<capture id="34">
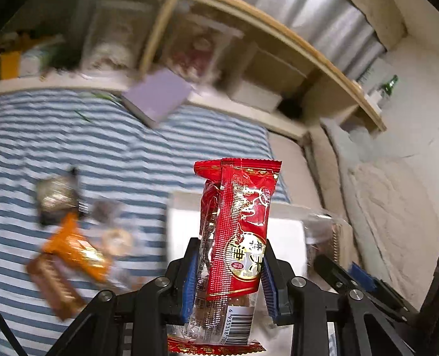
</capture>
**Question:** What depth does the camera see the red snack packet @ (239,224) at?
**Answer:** about 9.9 cm

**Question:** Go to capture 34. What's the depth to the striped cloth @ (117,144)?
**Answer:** about 28.8 cm

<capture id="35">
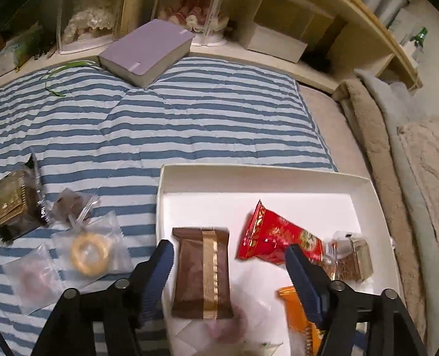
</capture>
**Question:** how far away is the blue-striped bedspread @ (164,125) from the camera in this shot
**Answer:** about 20.8 cm

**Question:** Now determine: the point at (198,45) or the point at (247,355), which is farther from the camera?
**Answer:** the point at (198,45)

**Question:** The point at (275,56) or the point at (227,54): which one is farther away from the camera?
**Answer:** the point at (275,56)

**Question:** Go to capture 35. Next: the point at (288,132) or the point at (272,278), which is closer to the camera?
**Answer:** the point at (272,278)

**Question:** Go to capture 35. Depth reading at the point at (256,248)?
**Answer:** about 16.5 cm

